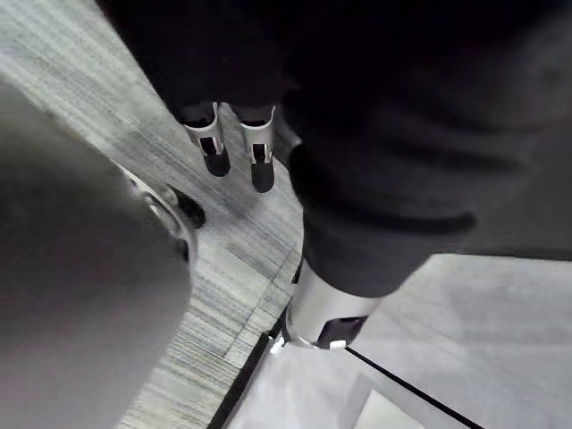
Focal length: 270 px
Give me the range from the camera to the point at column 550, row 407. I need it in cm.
25.0 centimeters.
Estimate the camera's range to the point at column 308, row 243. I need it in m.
The point at column 308, row 243 sits about 0.087 meters away.
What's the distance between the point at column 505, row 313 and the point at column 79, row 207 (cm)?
My estimate is 41.7 centimeters.
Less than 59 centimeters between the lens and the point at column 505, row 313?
yes
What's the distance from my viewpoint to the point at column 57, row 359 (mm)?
Depth: 84 millimeters.
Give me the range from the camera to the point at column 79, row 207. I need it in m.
The depth is 0.106 meters.
